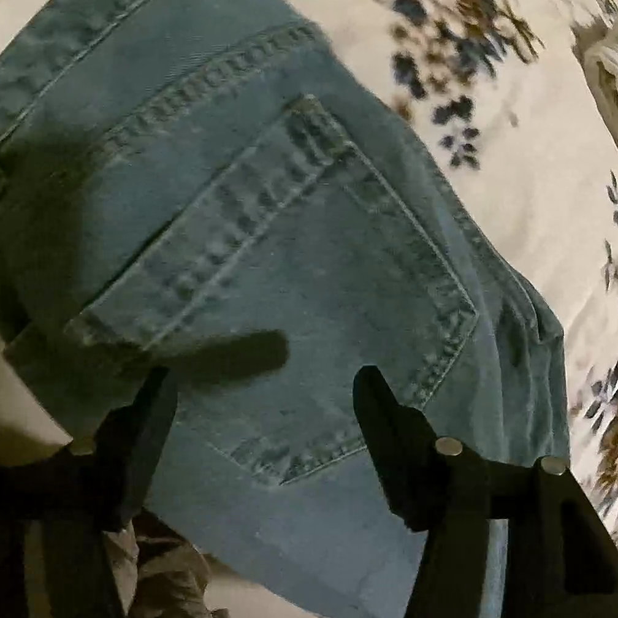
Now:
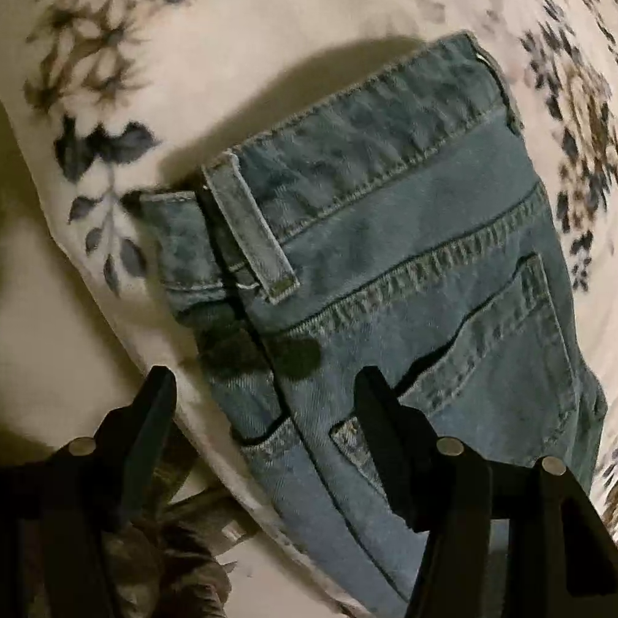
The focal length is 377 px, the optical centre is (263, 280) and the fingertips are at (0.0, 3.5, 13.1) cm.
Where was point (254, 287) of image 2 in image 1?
out of view
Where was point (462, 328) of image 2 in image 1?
[199, 196]
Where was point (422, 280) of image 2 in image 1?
[124, 148]
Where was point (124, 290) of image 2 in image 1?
out of view
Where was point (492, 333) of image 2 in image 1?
[258, 201]
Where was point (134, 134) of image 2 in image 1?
out of view
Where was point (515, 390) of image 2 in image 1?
[341, 281]
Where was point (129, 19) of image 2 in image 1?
out of view
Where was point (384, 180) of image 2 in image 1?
[66, 69]
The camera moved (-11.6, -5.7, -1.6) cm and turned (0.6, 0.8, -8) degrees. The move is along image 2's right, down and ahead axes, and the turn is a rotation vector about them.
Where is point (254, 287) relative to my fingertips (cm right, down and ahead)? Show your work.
Same point in image 1: out of view, so can't triangulate
Estimated depth ≈ 14.3 cm
Right of the camera = (x - centre x) * depth / focal length = (254 - 263) * 14.3 / 377 = -0.3 cm
Down from the camera = (y - centre y) * depth / focal length = (287 - 280) * 14.3 / 377 = 0.3 cm
Offset = (right, down, depth) - fingertips = (-0.3, 0.3, 14.3) - (0.0, 3.5, 13.1) = (-0.3, -3.2, 1.2) cm
Would closing now pinch that exact spot? no
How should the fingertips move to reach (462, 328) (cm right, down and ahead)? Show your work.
Same point in image 1: (199, 196)
Lens distortion: too large to triangulate
Estimated depth ≈ 15.7 cm
Right of the camera ≈ 9.3 cm
Down from the camera ≈ 2.2 cm
Offset = (right, down, depth) - fingertips = (9.3, 2.2, 15.7) - (0.0, 3.5, 13.1) = (9.3, -1.3, 2.6) cm
Would closing now pinch that exact spot? no
